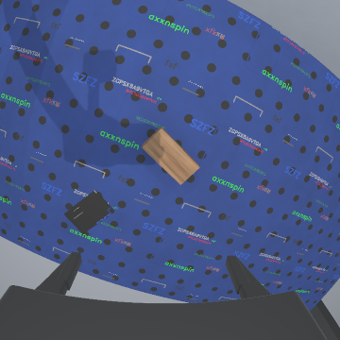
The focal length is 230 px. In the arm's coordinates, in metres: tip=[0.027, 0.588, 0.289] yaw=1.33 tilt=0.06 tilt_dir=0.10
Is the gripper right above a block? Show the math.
Block: pixel (170, 156)
Where the gripper would land: (152, 156)
Offset right in the image ≈ 0.027 m
Offset up in the image ≈ 0.007 m
Image right, in the arm's axes = (cos(yaw), sin(yaw)) = (cos(1.33), sin(1.33)) = (0.238, 0.971)
Image up, in the arm's axes = (-sin(yaw), cos(yaw)) = (-0.971, 0.238)
Move = offset right × image right + offset up × image up = 0.027 × (0.238, 0.971) + 0.007 × (-0.971, 0.238) = (0.000, 0.028) m
New position = tip + move = (0.027, 0.588) + (0.000, 0.028) = (0.027, 0.616) m
Distance to move = √(0.000² + 0.028²) = 0.028 m
Lined up (within 0.02 m)? 0.028 ≥ 0.02, so no
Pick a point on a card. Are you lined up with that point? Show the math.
Card: pixel (89, 212)
Where the gripper would land: (152, 156)
Offset right in the image ≈ -0.114 m
Offset up in the image ≈ -0.105 m
Image right, in the arm's axes = (cos(yaw), sin(yaw)) = (cos(1.33), sin(1.33)) = (0.238, 0.971)
Image up, in the arm's axes = (-sin(yaw), cos(yaw)) = (-0.971, 0.238)
Move = offset right × image right + offset up × image up = -0.114 × (0.238, 0.971) + (-0.105) × (-0.971, 0.238) = (0.075, -0.136) m
New position = tip + move = (0.027, 0.588) + (0.075, -0.136) = (0.102, 0.452) m
Distance to move = √(0.075² + (-0.136)²) = 0.155 m
Lined up (within 0.02 m)? 0.155 ≥ 0.02, so no
